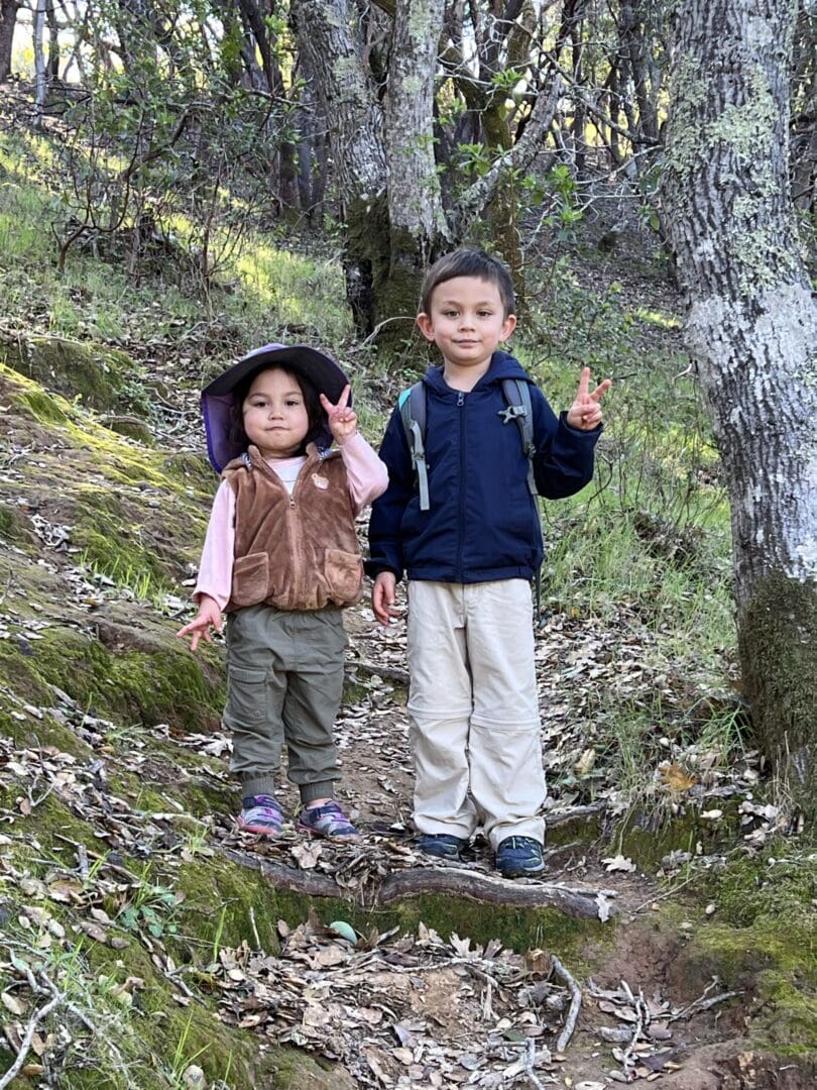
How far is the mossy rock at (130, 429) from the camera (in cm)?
740.2
